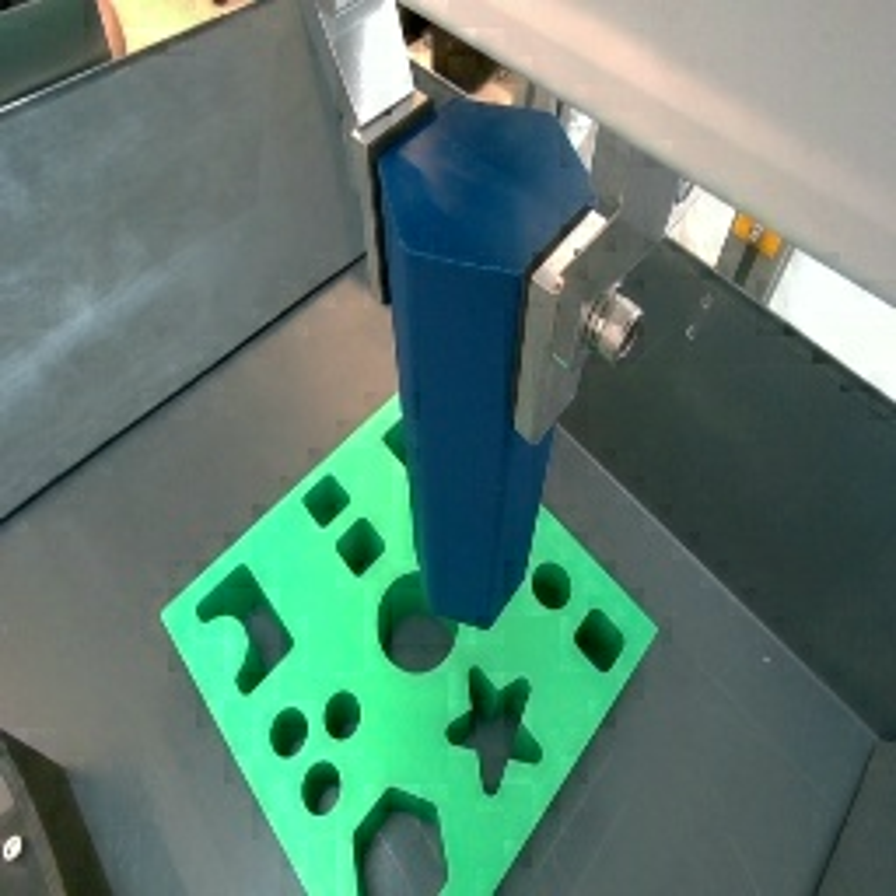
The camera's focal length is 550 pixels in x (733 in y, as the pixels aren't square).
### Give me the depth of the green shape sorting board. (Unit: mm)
344

